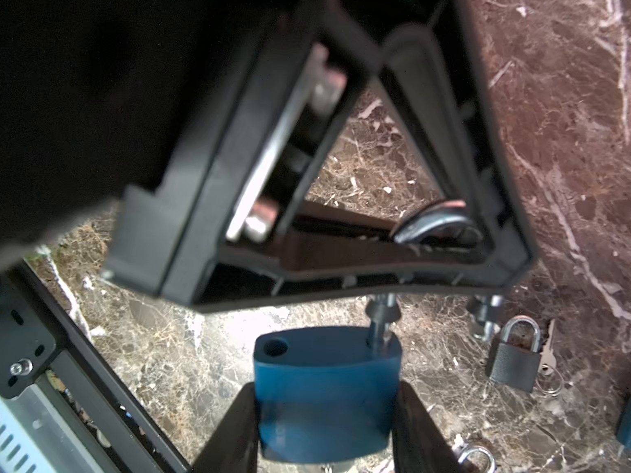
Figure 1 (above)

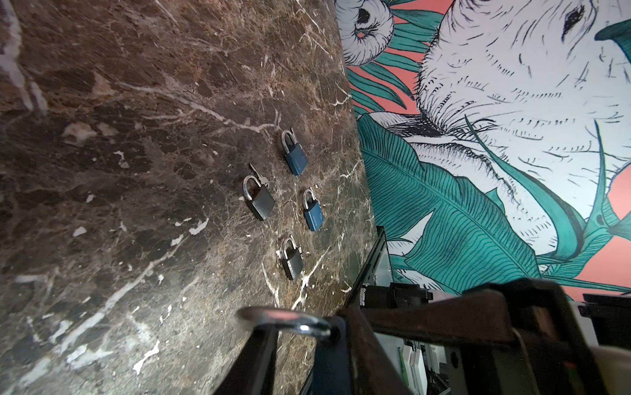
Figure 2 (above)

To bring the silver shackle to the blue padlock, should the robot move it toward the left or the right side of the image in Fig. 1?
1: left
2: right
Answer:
1: left
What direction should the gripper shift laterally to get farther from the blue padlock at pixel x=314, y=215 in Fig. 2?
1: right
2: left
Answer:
2: left
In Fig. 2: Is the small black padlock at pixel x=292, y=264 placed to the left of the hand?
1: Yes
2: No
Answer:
1: Yes
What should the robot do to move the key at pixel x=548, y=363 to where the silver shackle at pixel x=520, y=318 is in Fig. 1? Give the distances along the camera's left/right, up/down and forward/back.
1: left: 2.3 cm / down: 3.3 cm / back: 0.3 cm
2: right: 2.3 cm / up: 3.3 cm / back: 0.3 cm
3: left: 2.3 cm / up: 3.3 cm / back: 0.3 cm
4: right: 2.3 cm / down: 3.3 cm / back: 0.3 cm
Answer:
3: left: 2.3 cm / up: 3.3 cm / back: 0.3 cm
